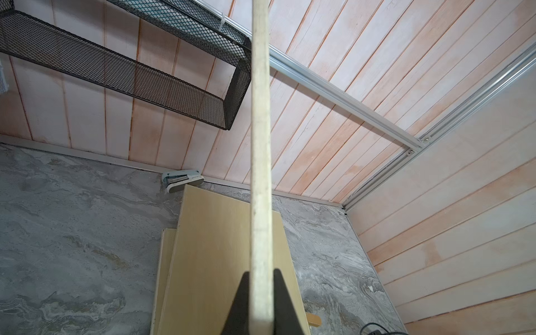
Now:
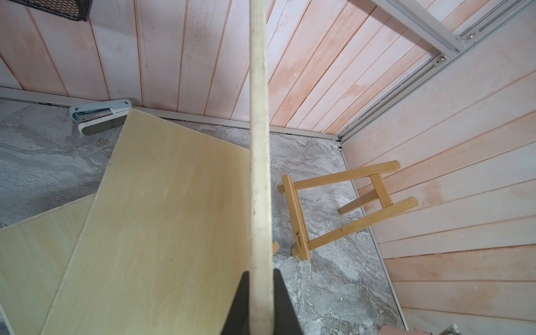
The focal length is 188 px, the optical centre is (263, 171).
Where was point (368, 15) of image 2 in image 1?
[359, 125]
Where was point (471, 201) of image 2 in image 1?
[463, 257]
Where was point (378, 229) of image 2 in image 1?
[392, 291]
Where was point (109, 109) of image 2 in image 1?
[186, 175]
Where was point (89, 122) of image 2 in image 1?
[175, 183]
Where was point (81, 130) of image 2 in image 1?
[169, 189]
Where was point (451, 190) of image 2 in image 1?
[445, 248]
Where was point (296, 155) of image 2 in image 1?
[313, 218]
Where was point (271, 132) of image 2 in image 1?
[291, 198]
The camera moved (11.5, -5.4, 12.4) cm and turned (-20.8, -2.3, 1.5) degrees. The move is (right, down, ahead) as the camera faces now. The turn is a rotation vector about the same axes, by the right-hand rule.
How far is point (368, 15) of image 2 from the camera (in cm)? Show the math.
Same point in image 1: (359, 125)
Lens distortion: small, but non-square pixels can throw off triangulation
Depth by eye ≈ 38.9 cm
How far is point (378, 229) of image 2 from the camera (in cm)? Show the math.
Same point in image 1: (392, 291)
Lens distortion: small, but non-square pixels can throw off triangulation
Depth by eye ≈ 66.8 cm
